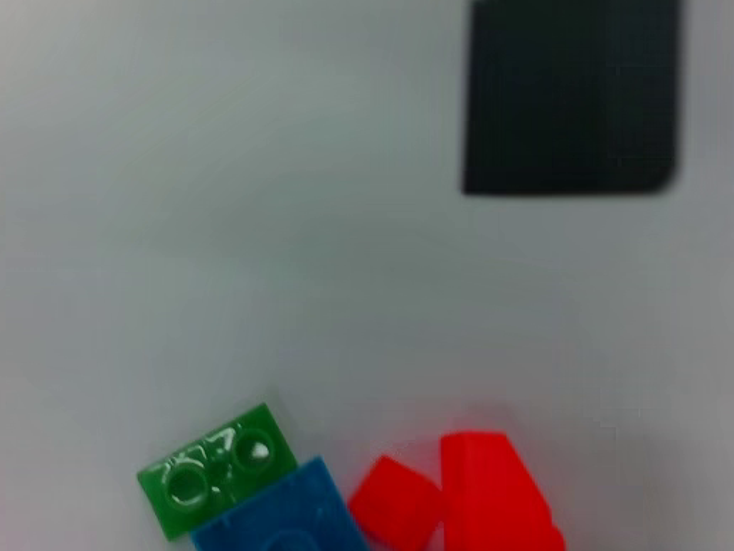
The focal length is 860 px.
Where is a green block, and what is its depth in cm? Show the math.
Position in the image: (215, 483)
Opposite edges: (153, 508), (283, 435)
Size in the image = sqrt((283 - 153)**2 + (508 - 435)**2) = 149 px
True size ~ 3.2 cm
Depth = focal length * true size / size in the image = 860 * 3.2 / 149 = 18.5 cm
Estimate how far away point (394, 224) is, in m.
0.21
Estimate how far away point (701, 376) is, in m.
0.21
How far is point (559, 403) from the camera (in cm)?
20.7
